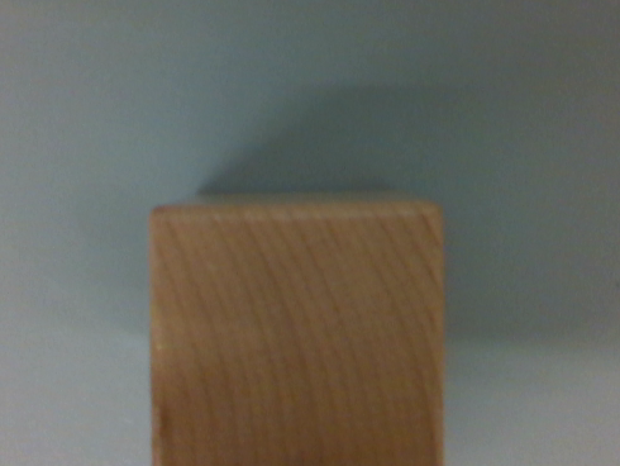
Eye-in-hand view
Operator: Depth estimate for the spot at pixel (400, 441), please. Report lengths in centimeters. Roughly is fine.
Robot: Maybe 11 cm.
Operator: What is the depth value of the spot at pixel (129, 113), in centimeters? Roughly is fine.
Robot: I'd say 15 cm.
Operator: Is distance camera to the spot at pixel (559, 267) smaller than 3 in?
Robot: No.
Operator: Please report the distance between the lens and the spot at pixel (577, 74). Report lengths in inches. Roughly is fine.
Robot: It's about 6 in away.
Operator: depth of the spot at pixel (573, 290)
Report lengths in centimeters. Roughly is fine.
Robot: Looks like 16 cm.
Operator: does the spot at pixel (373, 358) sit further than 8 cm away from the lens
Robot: Yes.
